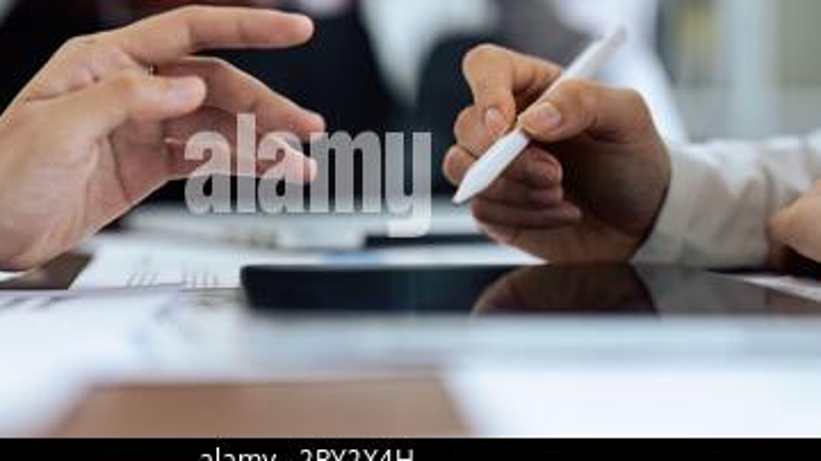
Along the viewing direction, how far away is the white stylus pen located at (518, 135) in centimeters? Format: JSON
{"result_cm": 87.4}
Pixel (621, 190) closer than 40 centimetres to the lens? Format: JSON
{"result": false}
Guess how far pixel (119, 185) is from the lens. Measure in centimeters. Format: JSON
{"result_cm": 91.8}
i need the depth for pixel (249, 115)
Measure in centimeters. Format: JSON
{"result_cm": 91.6}
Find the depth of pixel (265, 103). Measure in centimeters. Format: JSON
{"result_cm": 91.1}
